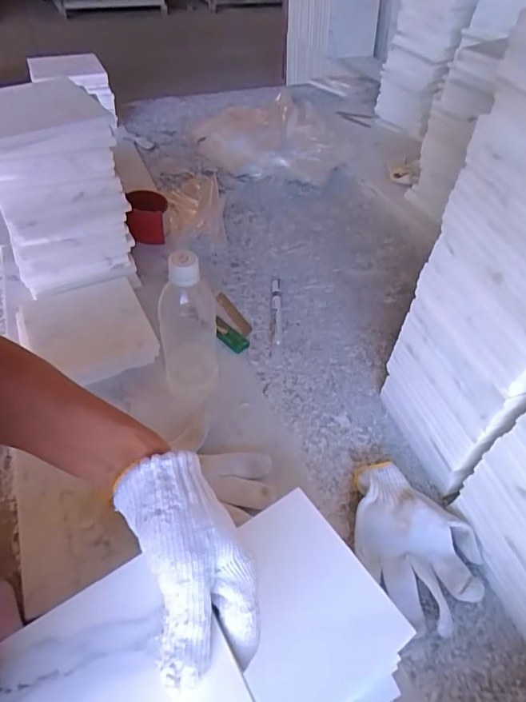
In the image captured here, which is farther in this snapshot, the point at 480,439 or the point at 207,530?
the point at 480,439

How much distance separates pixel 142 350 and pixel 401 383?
1.099 ft

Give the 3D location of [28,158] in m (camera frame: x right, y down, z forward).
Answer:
(-0.273, -0.224, 0.543)

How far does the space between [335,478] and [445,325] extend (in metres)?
0.220

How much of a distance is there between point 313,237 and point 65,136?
47.9 centimetres

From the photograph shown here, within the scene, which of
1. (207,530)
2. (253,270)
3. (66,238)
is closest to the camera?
(207,530)

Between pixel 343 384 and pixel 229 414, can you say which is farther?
pixel 343 384

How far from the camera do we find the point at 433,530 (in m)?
0.483

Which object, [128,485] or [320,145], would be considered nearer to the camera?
[128,485]

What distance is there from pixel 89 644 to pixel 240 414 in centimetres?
33.8

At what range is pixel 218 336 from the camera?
0.662 m

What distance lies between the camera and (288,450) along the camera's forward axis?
569 mm

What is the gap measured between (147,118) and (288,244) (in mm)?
667

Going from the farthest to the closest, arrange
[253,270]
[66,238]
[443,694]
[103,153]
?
[253,270], [66,238], [103,153], [443,694]

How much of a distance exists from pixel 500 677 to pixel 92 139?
70.4 centimetres

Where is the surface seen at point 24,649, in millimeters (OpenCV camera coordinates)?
(-138, 173, 271)

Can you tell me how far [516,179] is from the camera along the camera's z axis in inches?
13.45

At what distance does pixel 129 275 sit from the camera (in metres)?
0.730

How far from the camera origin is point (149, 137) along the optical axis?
113.3 cm

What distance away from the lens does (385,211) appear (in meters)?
0.933

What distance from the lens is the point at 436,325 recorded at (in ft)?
1.537

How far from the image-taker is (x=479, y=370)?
1.375ft

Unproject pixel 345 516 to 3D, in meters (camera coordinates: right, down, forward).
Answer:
(0.092, 0.184, 0.517)
